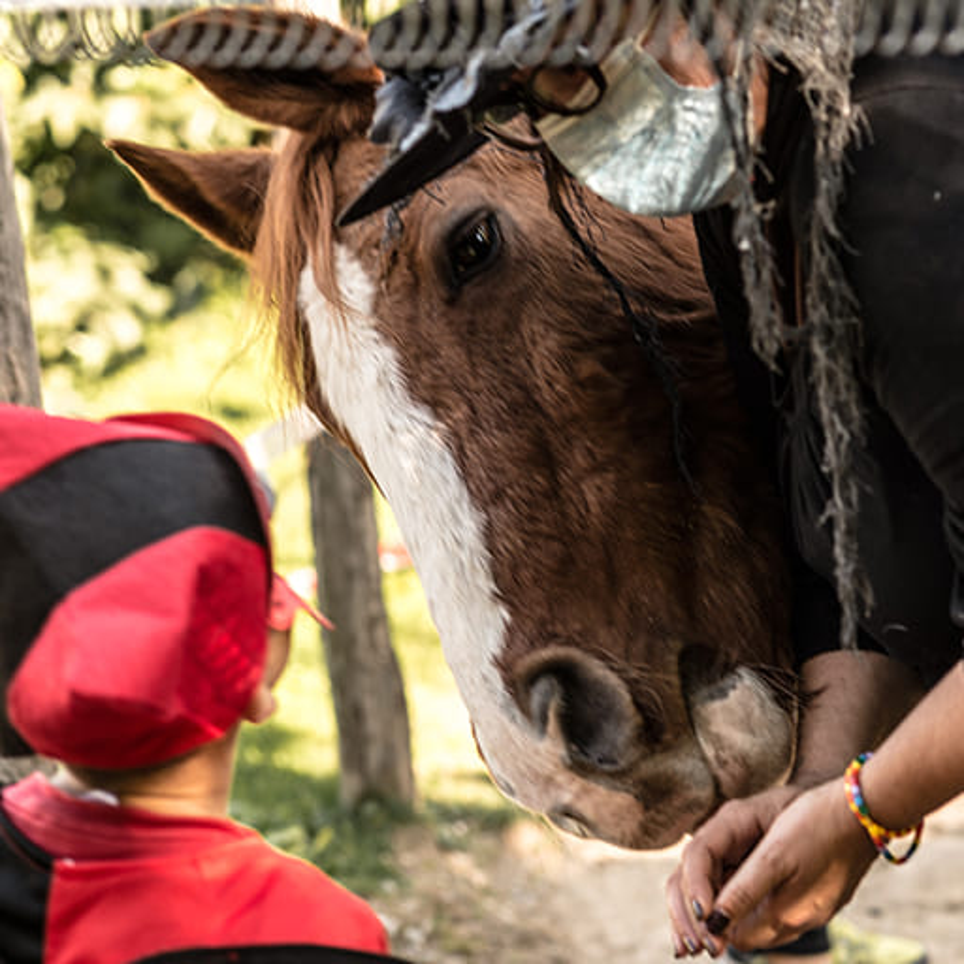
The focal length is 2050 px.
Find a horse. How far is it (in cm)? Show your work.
Position in the image: (516, 437)
Edges: (223, 8), (748, 787)
Apparent span = sqrt((748 - 223)^2 + (787 - 8)^2) = 939 px
Actual span ≈ 65.4 cm
Depth = focal length * actual span / apparent span = 2050 * 65.4 / 939 = 142.8 cm
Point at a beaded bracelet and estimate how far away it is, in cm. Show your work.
Position in the image: (870, 823)
Edges: (846, 771), (906, 861)
Apparent span = sqrt((906 - 846)^2 + (861 - 771)^2) = 108 px
Actual span ≈ 6.7 cm
Depth = focal length * actual span / apparent span = 2050 * 6.7 / 108 = 127.2 cm
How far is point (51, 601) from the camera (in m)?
1.201
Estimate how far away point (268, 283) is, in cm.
150.7
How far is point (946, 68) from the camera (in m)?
1.169
